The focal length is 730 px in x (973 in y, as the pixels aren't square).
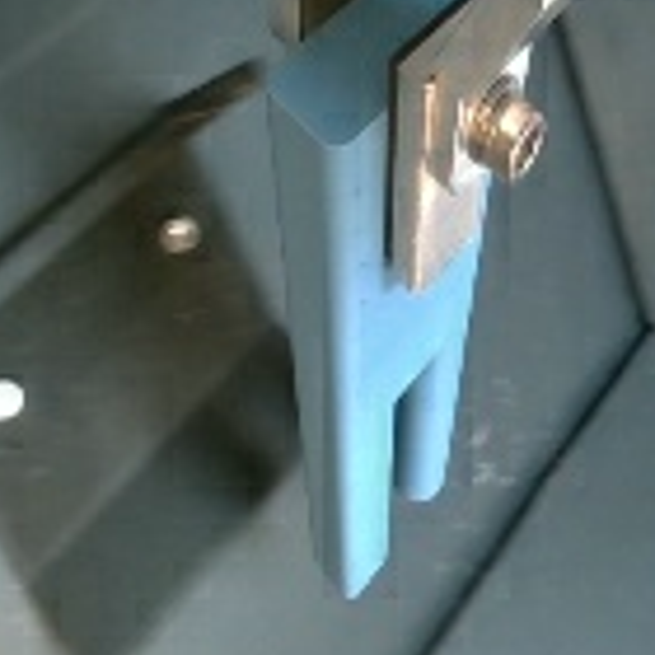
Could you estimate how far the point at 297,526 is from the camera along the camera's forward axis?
317mm

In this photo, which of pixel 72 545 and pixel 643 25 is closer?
pixel 72 545

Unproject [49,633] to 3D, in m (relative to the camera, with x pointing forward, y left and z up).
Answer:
(0.263, 0.100, -0.083)

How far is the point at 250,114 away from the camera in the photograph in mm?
297

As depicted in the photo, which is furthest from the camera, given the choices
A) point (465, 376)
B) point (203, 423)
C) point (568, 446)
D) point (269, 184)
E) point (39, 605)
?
point (568, 446)

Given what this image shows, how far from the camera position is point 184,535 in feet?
0.85

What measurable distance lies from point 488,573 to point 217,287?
182 millimetres

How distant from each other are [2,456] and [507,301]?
0.25 metres

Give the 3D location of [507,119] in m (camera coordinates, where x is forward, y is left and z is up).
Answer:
(0.113, -0.028, 0.024)

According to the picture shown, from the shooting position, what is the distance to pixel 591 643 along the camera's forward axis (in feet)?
1.16

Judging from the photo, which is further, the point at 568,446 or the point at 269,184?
the point at 568,446

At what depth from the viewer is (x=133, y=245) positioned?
267mm

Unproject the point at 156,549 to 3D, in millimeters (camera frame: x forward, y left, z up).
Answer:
(256, 60, -58)

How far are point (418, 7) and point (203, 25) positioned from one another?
170 millimetres

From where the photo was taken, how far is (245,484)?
266mm

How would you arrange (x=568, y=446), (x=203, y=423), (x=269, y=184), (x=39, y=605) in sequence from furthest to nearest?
(x=568, y=446), (x=269, y=184), (x=203, y=423), (x=39, y=605)

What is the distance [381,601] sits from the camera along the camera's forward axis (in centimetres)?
34.2

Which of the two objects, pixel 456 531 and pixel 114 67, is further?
pixel 456 531

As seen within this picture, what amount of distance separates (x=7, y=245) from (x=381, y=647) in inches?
8.34

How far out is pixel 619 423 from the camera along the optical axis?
0.40 metres

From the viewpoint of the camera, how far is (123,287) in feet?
0.87

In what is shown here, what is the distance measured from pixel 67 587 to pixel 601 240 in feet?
1.03

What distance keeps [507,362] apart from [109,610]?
0.22m
